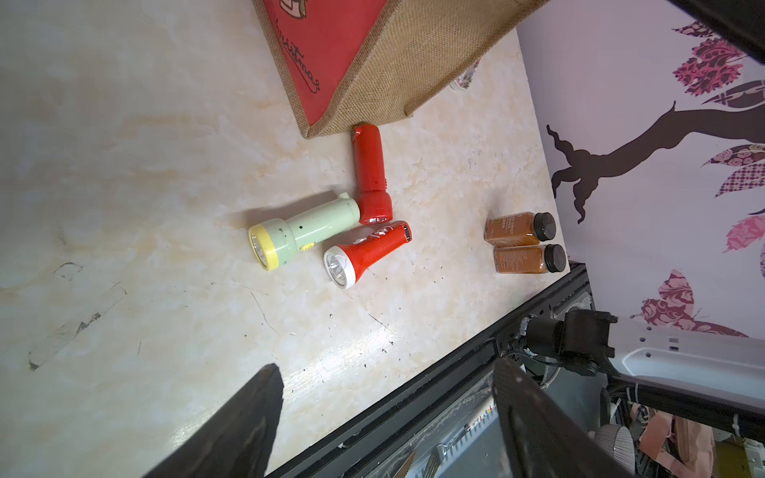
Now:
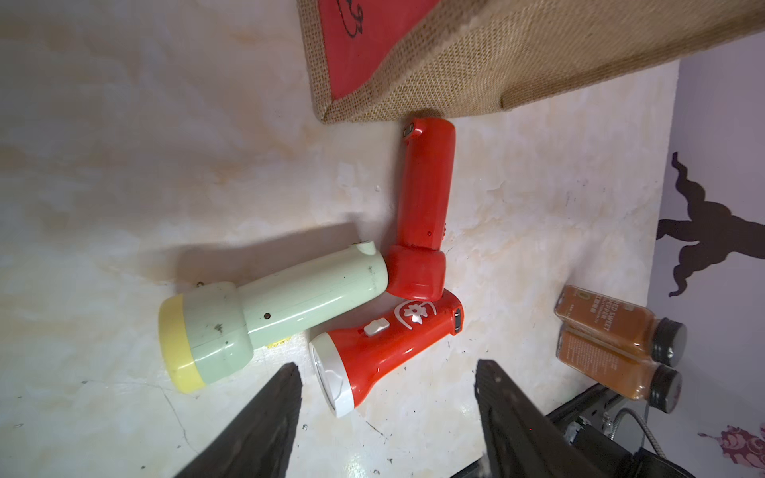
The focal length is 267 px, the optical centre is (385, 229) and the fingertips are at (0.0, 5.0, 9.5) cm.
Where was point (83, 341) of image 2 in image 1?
[209, 261]
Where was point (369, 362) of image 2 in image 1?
[358, 253]
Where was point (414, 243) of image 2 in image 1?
[369, 189]
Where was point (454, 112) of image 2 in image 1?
[377, 122]
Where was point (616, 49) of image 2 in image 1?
[439, 73]
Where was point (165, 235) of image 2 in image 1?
[240, 204]
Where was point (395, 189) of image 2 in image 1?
[354, 169]
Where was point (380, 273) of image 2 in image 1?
[354, 206]
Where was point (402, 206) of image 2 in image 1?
[359, 177]
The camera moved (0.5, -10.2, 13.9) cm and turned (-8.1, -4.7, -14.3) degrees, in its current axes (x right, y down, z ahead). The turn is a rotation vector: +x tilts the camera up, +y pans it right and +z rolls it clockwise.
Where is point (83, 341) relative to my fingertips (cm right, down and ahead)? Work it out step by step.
In image 1: (209, 261)
Lens distortion: small
Corrected for the turn = (209, 261) rotated by (8.1, 4.7, 14.3) degrees = (240, 183)
Parallax in y = 183 - 341 = -158 px
Pixels from centre = 183 - 229 = -46 px
Depth = (focal length · move down - pixels from centre · move ahead) / parallax = (267 · (-10.2) - (-46) · 13.9) / (-158) = (-2723.4 - (-639.4)) / (-158) = -2084 / (-158) = 13.2 cm
Right of the camera ≈ -15.0 cm
Down from the camera ≈ 5.2 cm
From the fingertips = (right, down, depth) - fingertips = (-15.0, 5.2, 13.2) - (0.0, 5.0, 9.5) = (-15.0, 0.2, 3.7) cm
If I closed now, would that point be between the fingertips? no
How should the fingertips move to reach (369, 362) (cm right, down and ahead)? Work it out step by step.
In image 1: (358, 253)
Lens distortion: small
Corrected for the turn = (358, 253) rotated by (8.1, 4.7, 14.3) degrees = (379, 211)
Parallax in y = 211 - 362 = -151 px
Pixels from centre = 211 - 229 = -18 px
Depth = (focal length · move down - pixels from centre · move ahead) / parallax = (267 · (-10.2) - (-18) · 13.9) / (-151) = (-2723.4 - (-250.2)) / (-151) = -2473.2 / (-151) = 16.4 cm
Right of the camera ≈ -1.0 cm
Down from the camera ≈ 7.6 cm
From the fingertips = (right, down, depth) - fingertips = (-1.0, 7.6, 16.4) - (0.0, 5.0, 9.5) = (-1.0, 2.6, 6.9) cm
If I closed now, would that point be between the fingertips? no
